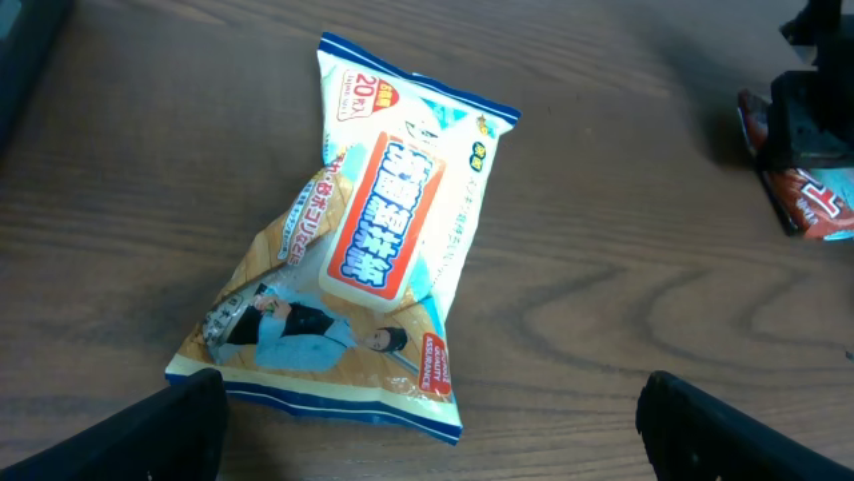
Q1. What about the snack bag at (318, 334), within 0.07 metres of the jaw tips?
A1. Nope.

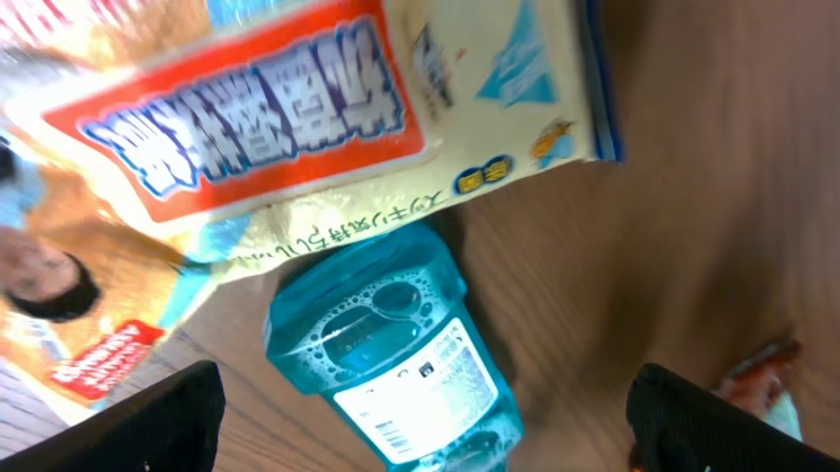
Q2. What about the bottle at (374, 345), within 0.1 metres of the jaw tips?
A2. Yep.

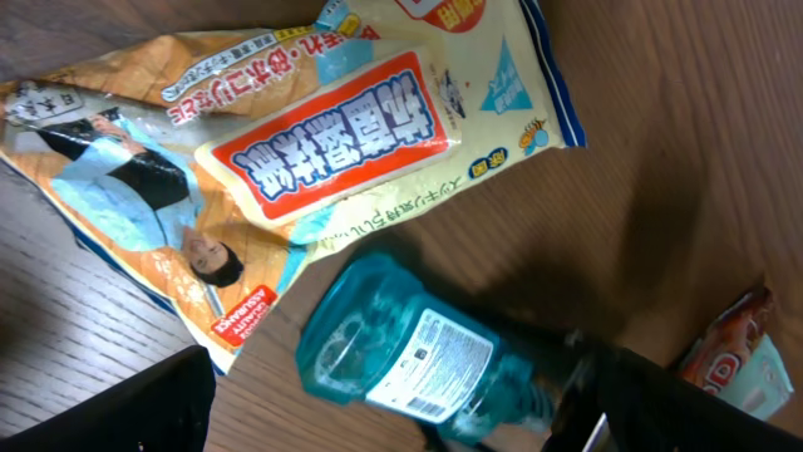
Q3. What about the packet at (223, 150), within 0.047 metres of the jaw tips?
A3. Nope.

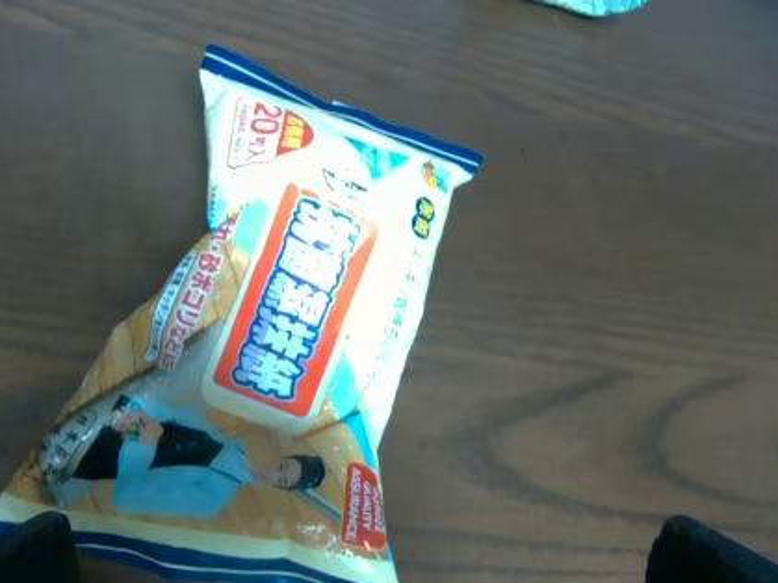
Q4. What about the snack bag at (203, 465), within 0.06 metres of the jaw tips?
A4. Nope.

